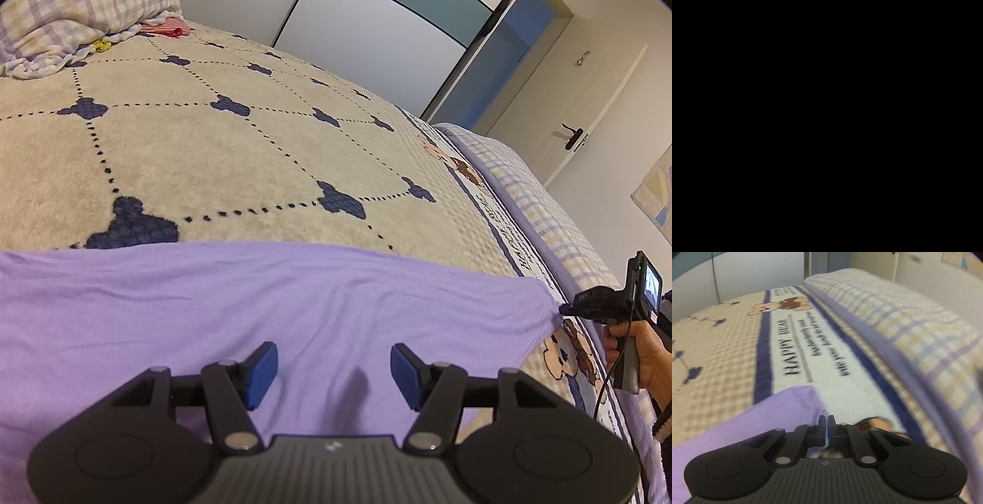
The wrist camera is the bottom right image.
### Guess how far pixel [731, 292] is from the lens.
approximately 95.9 centimetres

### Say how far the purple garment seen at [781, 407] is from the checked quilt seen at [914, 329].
approximately 26.4 centimetres

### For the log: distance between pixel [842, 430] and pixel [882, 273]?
approximately 182.1 centimetres

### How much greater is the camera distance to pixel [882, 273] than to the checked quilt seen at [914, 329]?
approximately 98.7 centimetres

